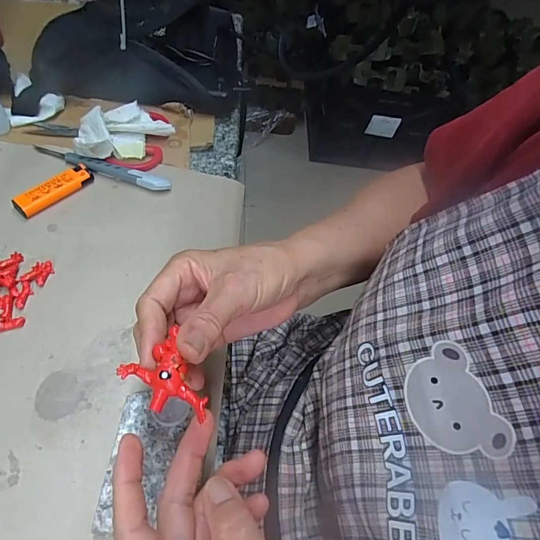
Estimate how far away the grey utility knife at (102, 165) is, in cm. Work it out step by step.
Opposite edges: (34, 146), (170, 189)
Actual size across the line of sight ~ 15.2 cm
Size in pixels = sqrt((170 - 34)**2 + (189 - 146)**2) = 143 px
Focal length ~ 390 px
Distance = focal length * actual size / size in pixels = 390 * 15.2 / 143 = 41.5 cm
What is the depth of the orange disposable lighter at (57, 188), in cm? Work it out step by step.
Opposite edges: (17, 209), (90, 171)
Actual size across the line of sight ~ 8.2 cm
Size in pixels = sqrt((90 - 17)**2 + (209 - 171)**2) = 82 px
Distance = focal length * actual size / size in pixels = 390 * 8.2 / 82 = 39.0 cm
